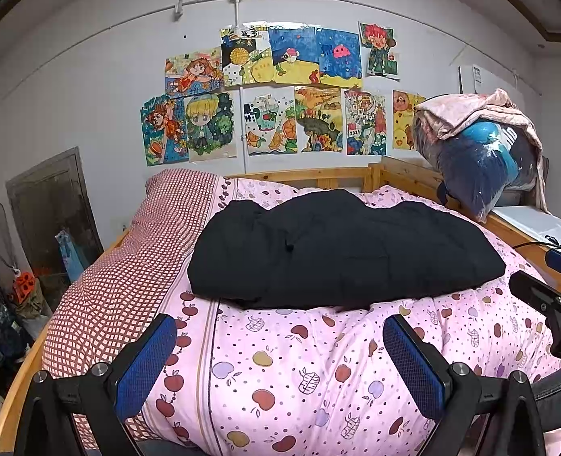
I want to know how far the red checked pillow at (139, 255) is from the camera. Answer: The camera is 41.1 centimeters from the red checked pillow at (139, 255).
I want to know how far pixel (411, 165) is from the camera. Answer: The camera is 104.2 centimeters from pixel (411, 165).
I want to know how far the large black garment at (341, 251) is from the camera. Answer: The camera is 28.1 centimeters from the large black garment at (341, 251).
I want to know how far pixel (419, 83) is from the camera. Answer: The camera is 118.5 centimeters from pixel (419, 83).
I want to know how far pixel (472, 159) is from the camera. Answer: The camera is 57.1 centimeters from pixel (472, 159).
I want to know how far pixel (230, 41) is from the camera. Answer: The camera is 100.4 centimeters from pixel (230, 41).
